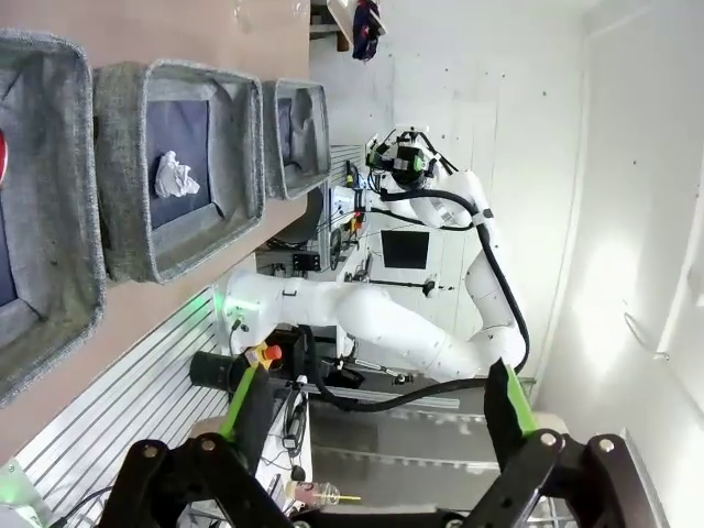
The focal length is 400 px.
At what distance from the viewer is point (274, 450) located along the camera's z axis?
3.426 feet

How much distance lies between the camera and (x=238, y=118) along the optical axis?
1.809ft

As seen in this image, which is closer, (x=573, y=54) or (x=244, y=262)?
(x=244, y=262)

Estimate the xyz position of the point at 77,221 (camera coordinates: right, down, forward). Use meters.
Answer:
(-0.211, -0.036, 0.249)

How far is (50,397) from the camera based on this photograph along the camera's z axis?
0.284 metres

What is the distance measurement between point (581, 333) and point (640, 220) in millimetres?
1211

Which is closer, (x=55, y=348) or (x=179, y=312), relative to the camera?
(x=55, y=348)

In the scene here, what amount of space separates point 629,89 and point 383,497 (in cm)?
376.5

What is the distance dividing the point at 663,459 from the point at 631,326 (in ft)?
2.995

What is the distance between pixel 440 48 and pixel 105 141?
3341mm

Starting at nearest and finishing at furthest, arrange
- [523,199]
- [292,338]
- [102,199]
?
1. [102,199]
2. [292,338]
3. [523,199]

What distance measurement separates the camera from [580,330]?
3053 mm

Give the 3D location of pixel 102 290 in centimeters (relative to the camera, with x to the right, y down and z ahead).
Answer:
(-19.6, 1.7, 26.6)

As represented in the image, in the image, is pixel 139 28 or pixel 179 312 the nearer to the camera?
pixel 139 28

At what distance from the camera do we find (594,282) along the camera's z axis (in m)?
2.872

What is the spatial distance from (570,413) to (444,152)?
101.03 inches

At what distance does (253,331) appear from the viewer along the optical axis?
3.149 feet

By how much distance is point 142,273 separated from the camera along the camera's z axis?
344 millimetres

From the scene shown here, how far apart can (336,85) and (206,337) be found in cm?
296.4

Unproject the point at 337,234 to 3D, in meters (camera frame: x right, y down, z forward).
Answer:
(-0.103, -0.187, 2.149)

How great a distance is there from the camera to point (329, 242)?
2.079 meters

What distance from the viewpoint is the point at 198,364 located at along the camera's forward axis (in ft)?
2.674

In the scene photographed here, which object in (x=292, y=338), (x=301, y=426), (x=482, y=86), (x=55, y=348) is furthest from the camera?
(x=482, y=86)
